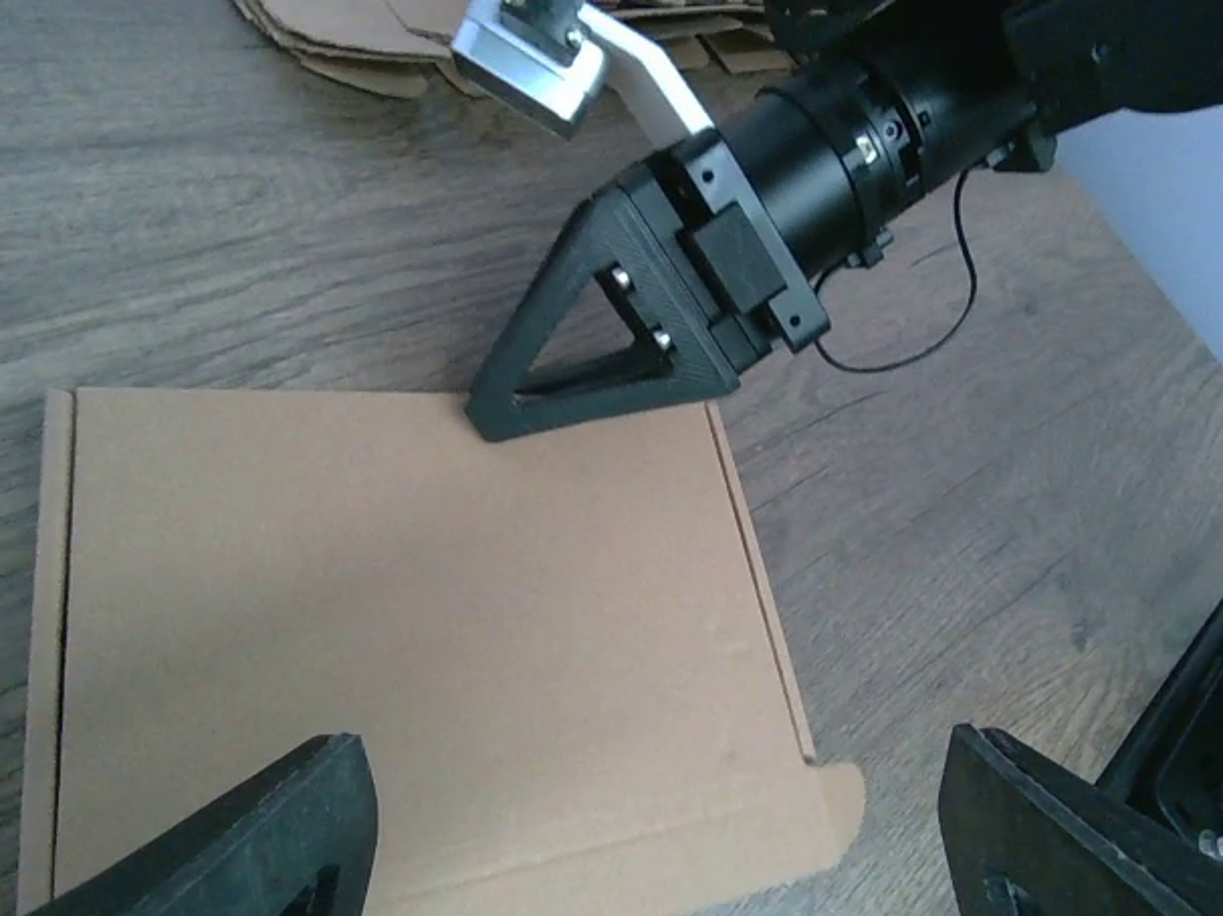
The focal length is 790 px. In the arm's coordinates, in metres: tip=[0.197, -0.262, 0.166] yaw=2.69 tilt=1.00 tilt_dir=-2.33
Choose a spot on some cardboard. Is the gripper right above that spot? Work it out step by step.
Cardboard: pixel (535, 620)
Going straight down, the gripper lands at: (443, 856)
Error right in the image ≈ 0.019 m
Error up in the image ≈ 0.064 m
Image right, in the arm's axes = (cos(yaw), sin(yaw)) = (cos(2.69), sin(2.69)) = (-0.900, 0.436)
Image up, in the arm's axes = (-sin(yaw), cos(yaw)) = (-0.436, -0.900)
Move = error right · image right + error up · image up = 0.019 · (-0.900, 0.436) + 0.064 · (-0.436, -0.900) = (-0.045, -0.049) m
Goal = tip + move = (0.197, -0.262) + (-0.045, -0.049) = (0.152, -0.311) m
Length of the move = √((-0.045)² + (-0.049)²) = 0.067 m
Lined up (within 0.02 m)? 0.067 ≥ 0.02, so no
